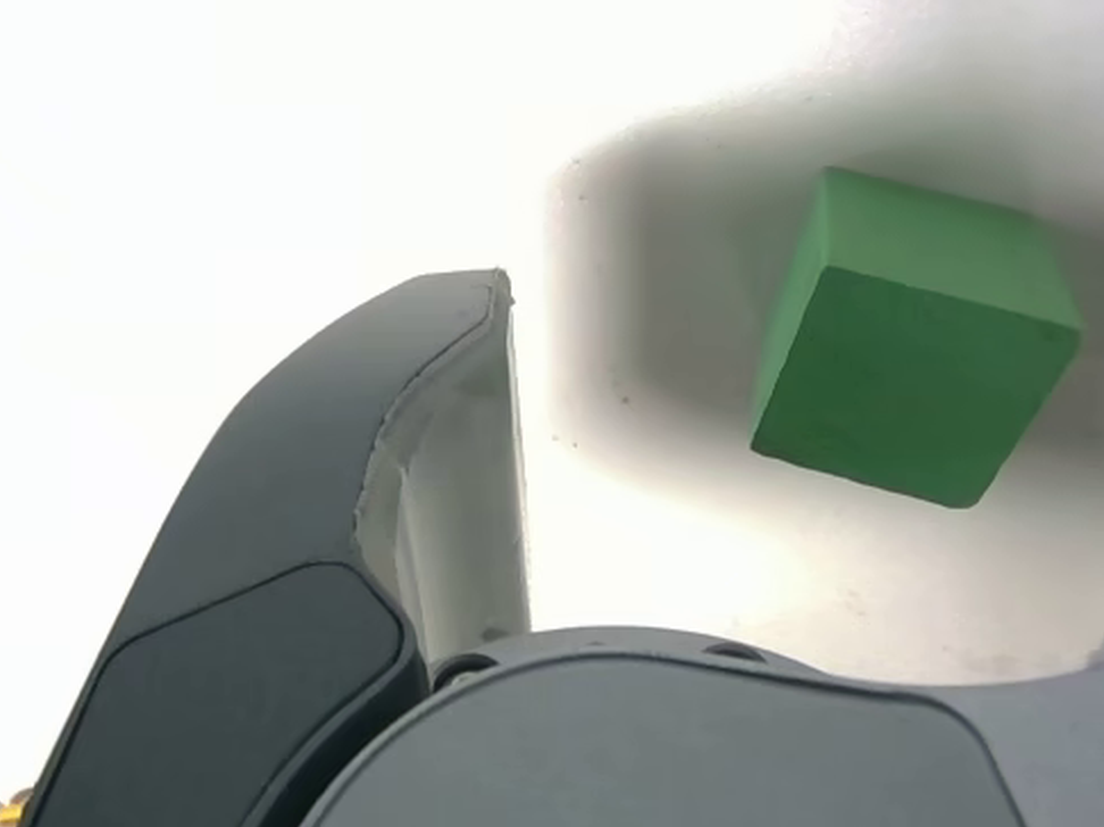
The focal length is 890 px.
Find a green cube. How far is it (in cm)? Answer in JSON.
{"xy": [916, 364], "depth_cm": 13.7}
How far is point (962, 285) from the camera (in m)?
0.13
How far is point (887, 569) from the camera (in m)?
0.22
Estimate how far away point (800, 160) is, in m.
0.17
